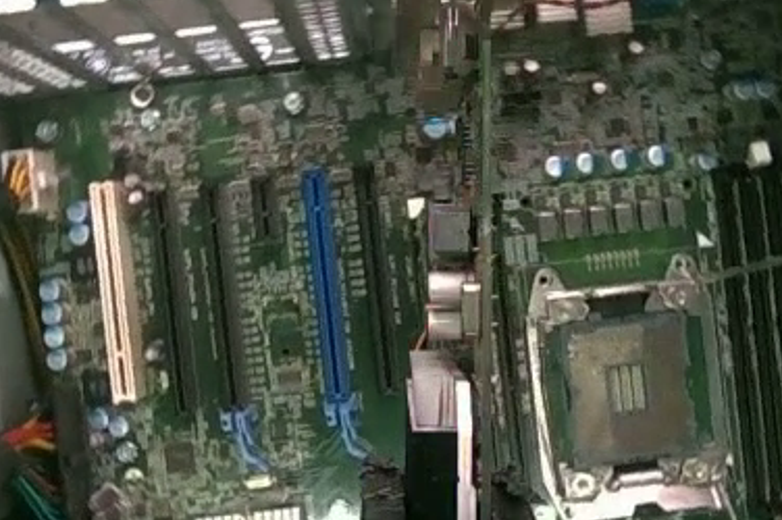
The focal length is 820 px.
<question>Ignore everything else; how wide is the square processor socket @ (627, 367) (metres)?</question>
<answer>Roughly 0.048 m</answer>
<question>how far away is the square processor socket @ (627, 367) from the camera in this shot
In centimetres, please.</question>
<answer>Roughly 33.1 cm</answer>
